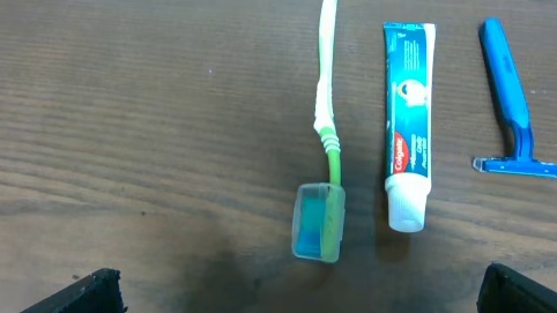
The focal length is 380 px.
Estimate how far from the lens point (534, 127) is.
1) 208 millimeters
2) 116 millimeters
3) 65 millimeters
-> 1
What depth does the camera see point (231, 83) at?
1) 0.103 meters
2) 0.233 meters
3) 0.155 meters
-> 2
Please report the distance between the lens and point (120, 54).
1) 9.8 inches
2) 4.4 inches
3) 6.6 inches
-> 1
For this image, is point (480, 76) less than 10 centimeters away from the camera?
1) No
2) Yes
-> 1
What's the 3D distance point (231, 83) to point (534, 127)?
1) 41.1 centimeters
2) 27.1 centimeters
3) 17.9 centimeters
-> 3
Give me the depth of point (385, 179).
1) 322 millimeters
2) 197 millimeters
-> 2
